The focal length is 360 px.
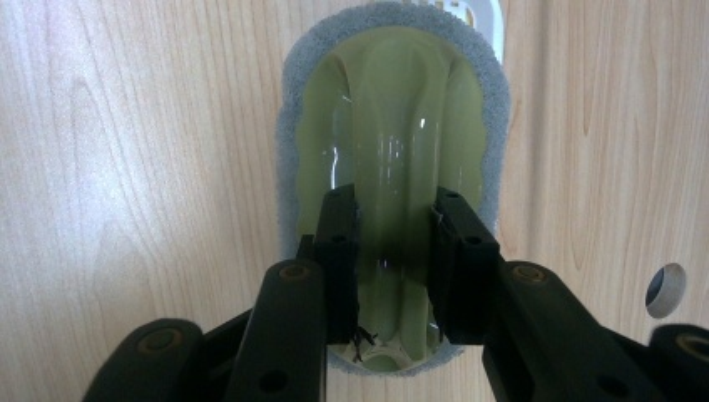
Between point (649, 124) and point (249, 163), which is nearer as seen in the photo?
point (249, 163)

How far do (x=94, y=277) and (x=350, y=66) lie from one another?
0.153 m

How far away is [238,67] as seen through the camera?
6.54 inches

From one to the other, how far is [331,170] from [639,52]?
0.857ft

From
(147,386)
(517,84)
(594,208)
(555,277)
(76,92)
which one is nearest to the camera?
(147,386)

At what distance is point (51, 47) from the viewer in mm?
143

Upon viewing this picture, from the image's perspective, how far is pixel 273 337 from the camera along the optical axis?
0.055 metres

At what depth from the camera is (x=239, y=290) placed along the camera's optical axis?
0.187 metres

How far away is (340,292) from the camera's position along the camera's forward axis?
7.8cm

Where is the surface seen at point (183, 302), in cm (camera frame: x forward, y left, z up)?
(17.8, 8.4, -5.0)

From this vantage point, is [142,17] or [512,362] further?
[142,17]

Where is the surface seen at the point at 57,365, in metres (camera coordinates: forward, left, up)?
(0.165, 0.135, -0.076)

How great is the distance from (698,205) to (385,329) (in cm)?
34.3

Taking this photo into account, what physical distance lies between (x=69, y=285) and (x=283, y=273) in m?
0.146

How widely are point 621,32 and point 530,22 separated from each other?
75 millimetres

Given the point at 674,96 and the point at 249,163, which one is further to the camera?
the point at 674,96

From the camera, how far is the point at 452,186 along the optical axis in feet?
0.372

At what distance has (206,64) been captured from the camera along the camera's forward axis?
162 millimetres

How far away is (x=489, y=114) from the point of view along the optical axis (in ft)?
0.391

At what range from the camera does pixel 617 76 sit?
24.2cm

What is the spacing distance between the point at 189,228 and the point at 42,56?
0.290ft

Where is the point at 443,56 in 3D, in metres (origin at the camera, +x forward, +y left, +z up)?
(0.093, -0.023, 0.037)

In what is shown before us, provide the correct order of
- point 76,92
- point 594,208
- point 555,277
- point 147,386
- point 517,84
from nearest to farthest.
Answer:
point 147,386, point 555,277, point 76,92, point 517,84, point 594,208
